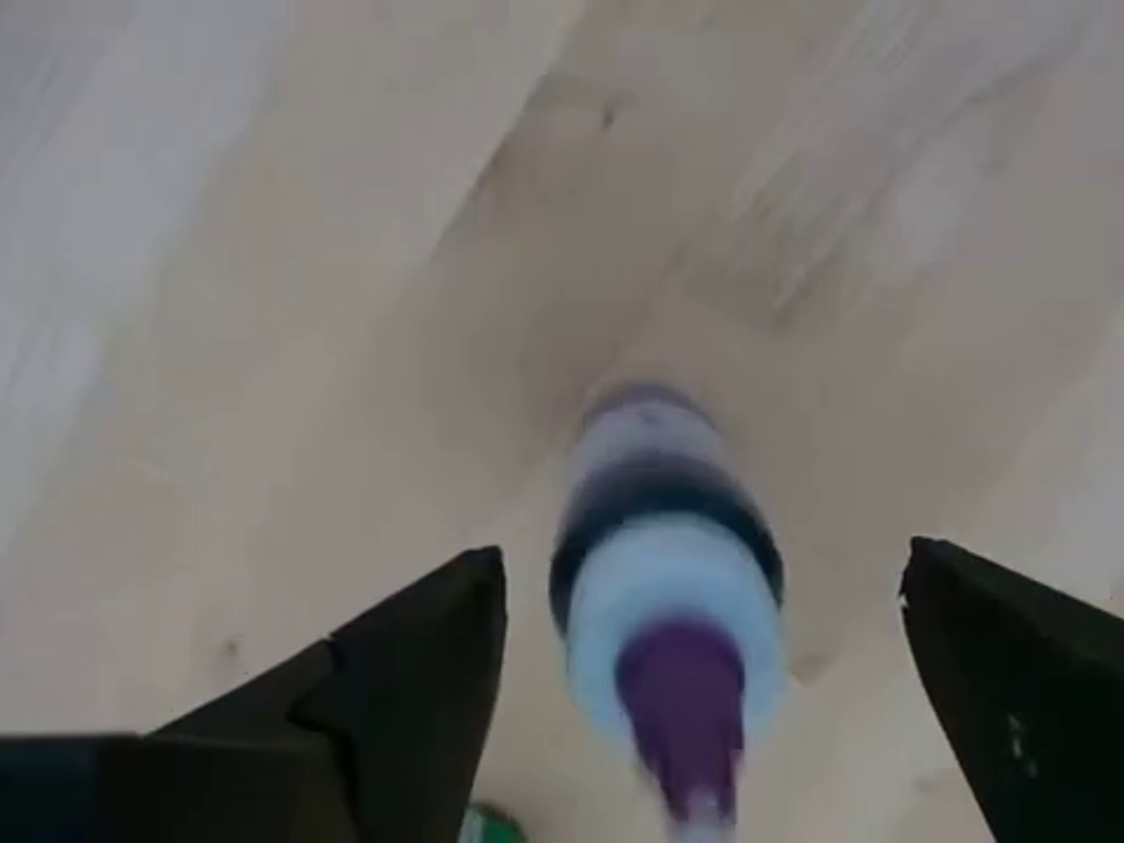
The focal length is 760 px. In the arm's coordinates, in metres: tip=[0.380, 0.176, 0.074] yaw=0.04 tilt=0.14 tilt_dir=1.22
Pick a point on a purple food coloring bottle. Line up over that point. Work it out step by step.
Purple food coloring bottle: at (666, 584)
Going straight down, the gripper lands at: (699, 562)
Gap right in the picture ≈ -0.007 m
Gap up in the picture ≈ 0.007 m (measured in the arm's xy plane; from this camera angle, the point appears below the landing spot)
Picture right, in the arm's axes = (cos(yaw), sin(yaw)) = (cos(0.04), sin(0.04)) = (0.999, 0.040)
Picture up, in the arm's axes = (-sin(yaw), cos(yaw)) = (-0.040, 0.999)
Move = gap right × picture right + gap up × picture up = -0.007 × (0.999, 0.040) + 0.007 × (-0.040, 0.999) = (-0.007, 0.007) m
Goal = tip + move = (0.380, 0.176) + (-0.007, 0.007) = (0.373, 0.183) m
Distance to move = √((-0.007)² + 0.007²) = 0.010 m
Lined up before moving (within 0.02 m)? 0.010 < 0.02, so yes
